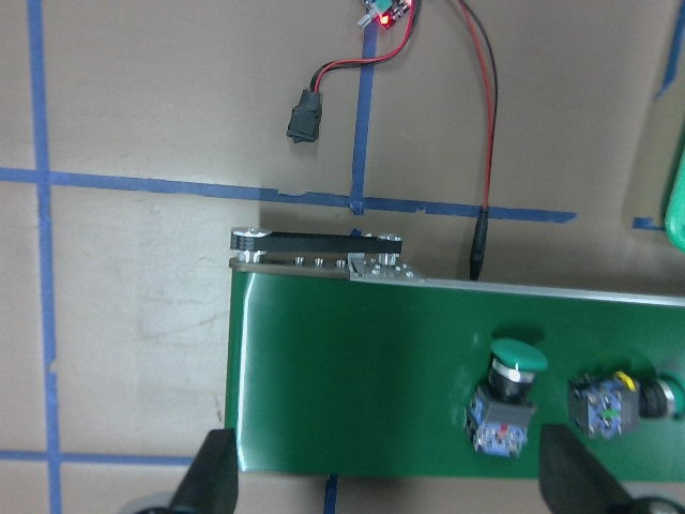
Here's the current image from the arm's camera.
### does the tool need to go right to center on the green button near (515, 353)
Yes.

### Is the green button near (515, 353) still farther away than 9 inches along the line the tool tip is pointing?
No.

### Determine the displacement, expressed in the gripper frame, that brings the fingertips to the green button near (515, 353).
Right 4.1 inches, down 1.1 inches and forward 7.1 inches.

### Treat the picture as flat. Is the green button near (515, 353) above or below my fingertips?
Above.

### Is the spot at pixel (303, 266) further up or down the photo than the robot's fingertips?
Up.

